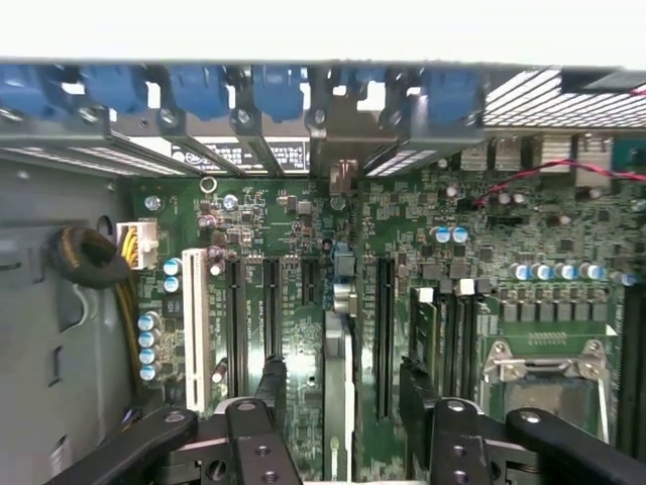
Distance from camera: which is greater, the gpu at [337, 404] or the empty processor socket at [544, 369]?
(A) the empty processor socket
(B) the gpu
A
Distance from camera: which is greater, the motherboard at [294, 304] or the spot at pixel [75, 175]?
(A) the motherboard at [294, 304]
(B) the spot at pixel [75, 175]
A
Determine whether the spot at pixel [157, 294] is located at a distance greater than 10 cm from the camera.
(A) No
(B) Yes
B
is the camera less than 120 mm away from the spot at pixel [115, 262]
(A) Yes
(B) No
B
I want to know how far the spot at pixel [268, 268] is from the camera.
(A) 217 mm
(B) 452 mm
A
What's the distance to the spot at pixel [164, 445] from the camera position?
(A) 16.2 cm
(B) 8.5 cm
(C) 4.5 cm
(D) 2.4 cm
B
